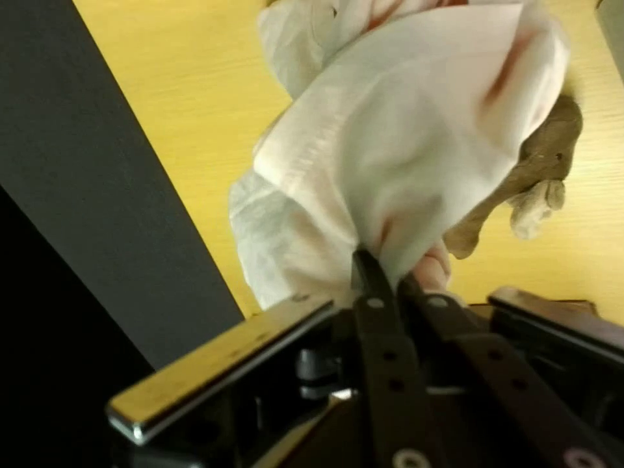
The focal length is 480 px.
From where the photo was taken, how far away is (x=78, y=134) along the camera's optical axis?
164.9 cm

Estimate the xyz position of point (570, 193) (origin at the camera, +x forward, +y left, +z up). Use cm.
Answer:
(48.4, -25.8, 4.1)

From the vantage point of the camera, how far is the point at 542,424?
78 millimetres

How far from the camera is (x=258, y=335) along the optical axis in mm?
111

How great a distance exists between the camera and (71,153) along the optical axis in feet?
5.62

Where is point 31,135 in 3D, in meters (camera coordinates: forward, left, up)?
(1.697, 1.010, 0.355)

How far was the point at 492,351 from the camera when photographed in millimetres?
100

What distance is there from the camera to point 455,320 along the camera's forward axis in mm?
119

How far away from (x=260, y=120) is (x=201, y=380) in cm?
43.5

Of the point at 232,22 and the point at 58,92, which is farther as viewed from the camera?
the point at 58,92

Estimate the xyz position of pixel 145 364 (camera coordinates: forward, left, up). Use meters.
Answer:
(2.596, 0.912, -0.716)

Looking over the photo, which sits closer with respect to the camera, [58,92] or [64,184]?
[58,92]

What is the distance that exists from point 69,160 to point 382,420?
191.6 centimetres

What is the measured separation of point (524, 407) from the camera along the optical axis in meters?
0.08

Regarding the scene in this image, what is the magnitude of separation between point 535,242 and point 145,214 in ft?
5.24

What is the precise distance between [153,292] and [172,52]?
190.5 cm

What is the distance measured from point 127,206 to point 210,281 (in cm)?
47.4

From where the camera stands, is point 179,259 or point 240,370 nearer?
point 240,370

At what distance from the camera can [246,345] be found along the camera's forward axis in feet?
0.35

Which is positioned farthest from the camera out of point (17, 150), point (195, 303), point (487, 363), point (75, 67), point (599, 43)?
point (195, 303)

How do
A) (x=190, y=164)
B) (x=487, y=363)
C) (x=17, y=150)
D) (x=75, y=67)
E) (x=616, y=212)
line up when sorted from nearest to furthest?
(x=487, y=363) → (x=616, y=212) → (x=190, y=164) → (x=75, y=67) → (x=17, y=150)

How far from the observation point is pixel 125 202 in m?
1.83

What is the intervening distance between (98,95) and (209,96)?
47.99 inches
